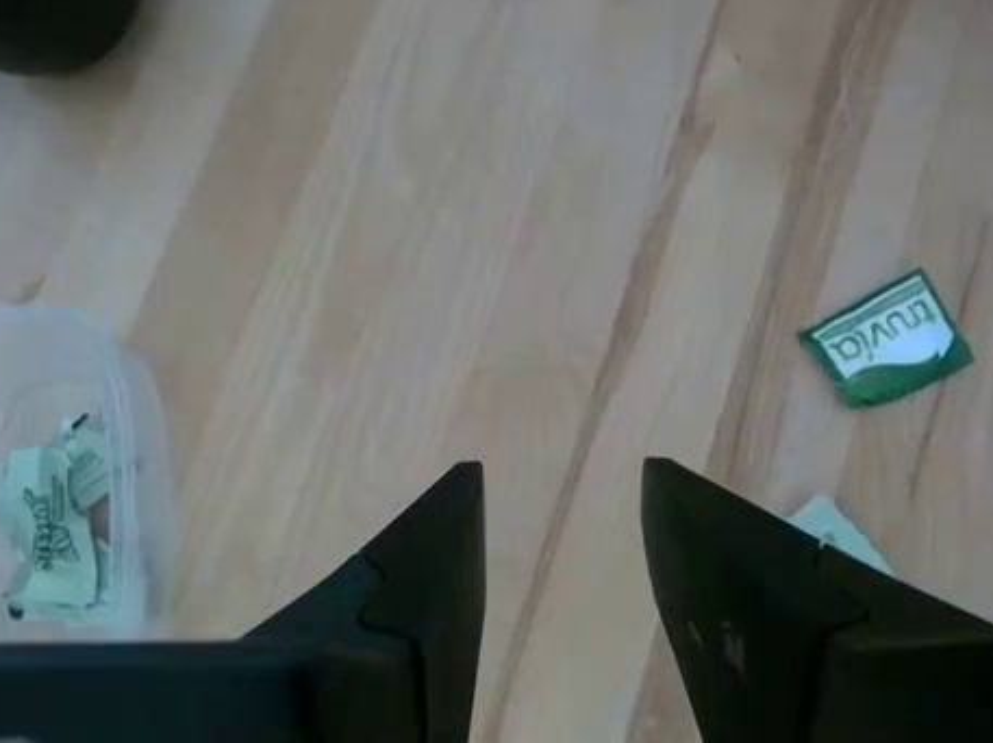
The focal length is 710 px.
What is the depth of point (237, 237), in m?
0.29
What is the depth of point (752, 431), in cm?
25.6
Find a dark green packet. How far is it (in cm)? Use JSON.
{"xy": [887, 344], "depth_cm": 25.5}
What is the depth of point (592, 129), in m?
0.28
